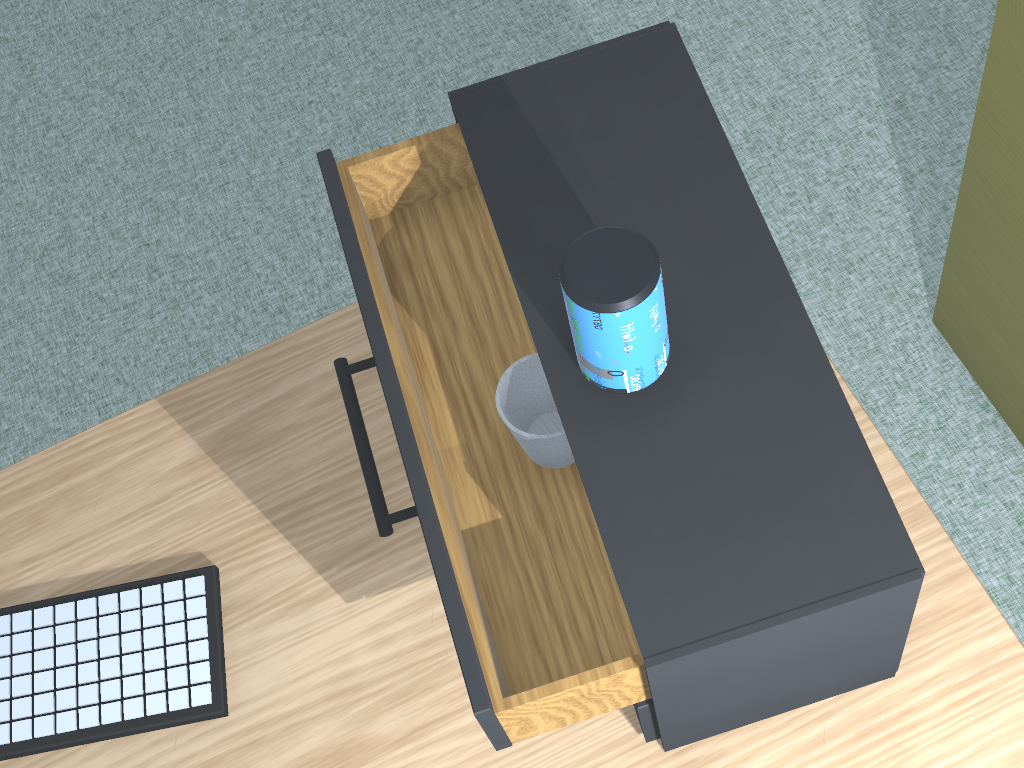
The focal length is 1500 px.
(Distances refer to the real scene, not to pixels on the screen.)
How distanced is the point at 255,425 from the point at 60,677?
0.27 meters

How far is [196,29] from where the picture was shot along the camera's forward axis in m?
2.47

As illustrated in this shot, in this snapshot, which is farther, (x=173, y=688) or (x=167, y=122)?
(x=167, y=122)

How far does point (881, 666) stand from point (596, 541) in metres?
0.23

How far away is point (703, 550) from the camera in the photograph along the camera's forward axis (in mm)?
1000

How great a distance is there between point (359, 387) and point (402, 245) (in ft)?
0.49

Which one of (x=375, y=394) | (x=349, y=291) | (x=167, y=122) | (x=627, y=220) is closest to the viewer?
(x=627, y=220)

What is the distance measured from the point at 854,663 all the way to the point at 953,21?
1442mm

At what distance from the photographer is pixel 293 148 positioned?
232.9 cm

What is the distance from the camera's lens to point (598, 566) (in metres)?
1.12

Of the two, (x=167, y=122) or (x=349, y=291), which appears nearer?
(x=349, y=291)

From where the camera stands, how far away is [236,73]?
7.927 feet

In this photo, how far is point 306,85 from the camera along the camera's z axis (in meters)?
2.38

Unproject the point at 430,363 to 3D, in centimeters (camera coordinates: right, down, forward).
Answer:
(-6.6, -1.7, 121.7)

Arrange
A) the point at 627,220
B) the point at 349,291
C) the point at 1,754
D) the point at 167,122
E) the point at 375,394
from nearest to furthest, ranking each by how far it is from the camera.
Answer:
the point at 627,220, the point at 1,754, the point at 375,394, the point at 349,291, the point at 167,122

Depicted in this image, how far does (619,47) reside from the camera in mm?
1205

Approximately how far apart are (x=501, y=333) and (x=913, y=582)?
403mm

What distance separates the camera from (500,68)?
2.34 meters

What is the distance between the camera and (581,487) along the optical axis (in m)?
1.15

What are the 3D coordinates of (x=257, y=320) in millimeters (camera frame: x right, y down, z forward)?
(-372, -93, 2192)

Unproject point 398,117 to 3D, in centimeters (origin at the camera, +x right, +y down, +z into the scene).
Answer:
(-17.6, -41.3, 232.7)

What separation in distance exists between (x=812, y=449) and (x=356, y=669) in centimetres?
43.5
